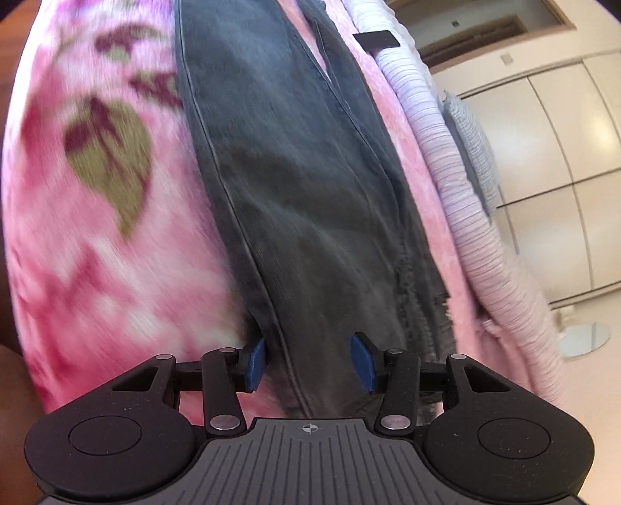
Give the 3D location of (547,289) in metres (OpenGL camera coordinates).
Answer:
(1.816, -0.163, -1.643)

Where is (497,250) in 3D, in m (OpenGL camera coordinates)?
(0.555, 0.051, -0.720)

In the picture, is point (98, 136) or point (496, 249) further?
point (496, 249)

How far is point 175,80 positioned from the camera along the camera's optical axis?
14.3 cm

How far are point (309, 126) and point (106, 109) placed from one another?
0.179m

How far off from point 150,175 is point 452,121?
89.5 centimetres

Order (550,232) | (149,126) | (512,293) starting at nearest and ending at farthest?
(149,126), (512,293), (550,232)

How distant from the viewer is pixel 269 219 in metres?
0.165

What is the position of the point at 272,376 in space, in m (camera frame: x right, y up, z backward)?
(-0.017, -0.055, -0.141)

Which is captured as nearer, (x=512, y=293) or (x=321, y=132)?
(x=321, y=132)

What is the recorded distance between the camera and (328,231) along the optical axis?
0.713 ft

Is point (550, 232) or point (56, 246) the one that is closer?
point (56, 246)

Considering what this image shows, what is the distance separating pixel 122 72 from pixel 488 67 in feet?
8.239

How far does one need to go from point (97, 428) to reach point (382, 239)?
0.283 metres

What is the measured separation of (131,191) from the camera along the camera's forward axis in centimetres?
11.5

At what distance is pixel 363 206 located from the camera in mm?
272

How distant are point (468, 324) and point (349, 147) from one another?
641mm

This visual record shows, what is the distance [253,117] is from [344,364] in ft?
0.593

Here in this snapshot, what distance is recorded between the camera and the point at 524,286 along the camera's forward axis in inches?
28.84

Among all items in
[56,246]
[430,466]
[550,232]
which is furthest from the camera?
[550,232]

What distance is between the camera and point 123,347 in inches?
3.85

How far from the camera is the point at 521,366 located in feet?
2.366

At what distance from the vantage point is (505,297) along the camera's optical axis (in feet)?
2.333
